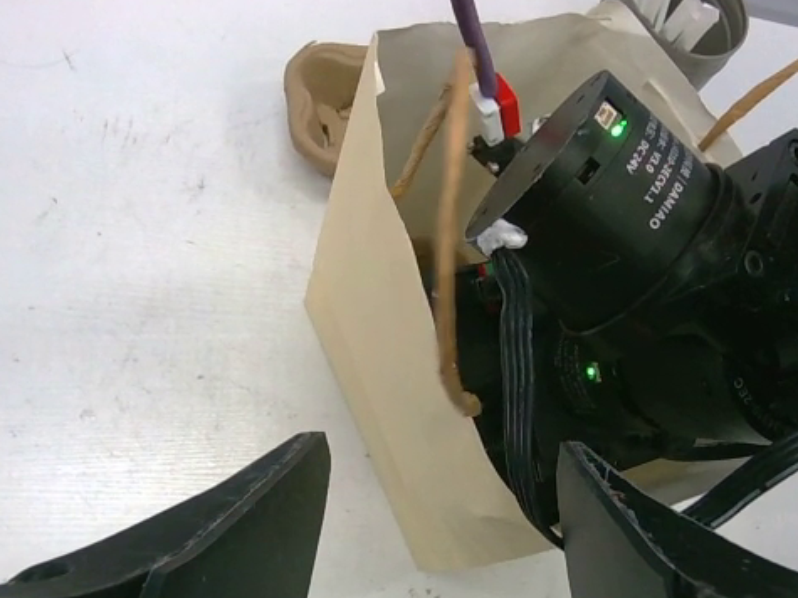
Q1. Forward gap along the tool axis between gripper tips and the paper bag located at (602, 41) in metres? Format: JSON
A1. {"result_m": 0.204}

Q2. What's the horizontal offset of the paper bag located at (602, 41) from the tool tip in this view in metres? Format: JSON Use signs: + is left.
A2. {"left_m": -0.061}

